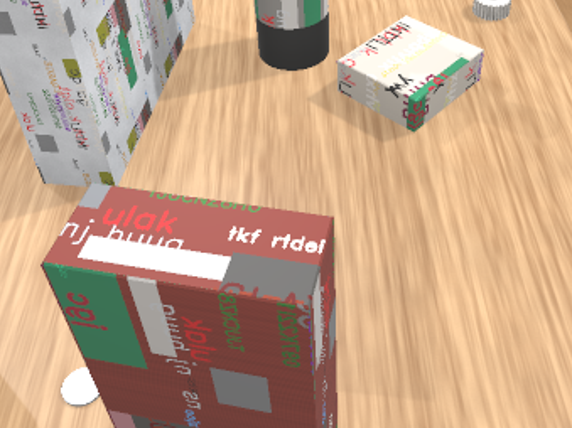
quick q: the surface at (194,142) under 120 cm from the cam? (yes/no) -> yes
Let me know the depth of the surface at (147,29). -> 53.3 cm
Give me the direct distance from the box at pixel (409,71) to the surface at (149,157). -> 20.0 cm
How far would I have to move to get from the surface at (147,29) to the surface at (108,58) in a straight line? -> 7.3 cm
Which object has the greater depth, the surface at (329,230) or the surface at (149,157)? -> the surface at (149,157)
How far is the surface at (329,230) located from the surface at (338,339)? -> 17.6 cm
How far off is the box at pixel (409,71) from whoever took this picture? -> 52.9 cm
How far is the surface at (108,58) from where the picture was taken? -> 47.0 cm
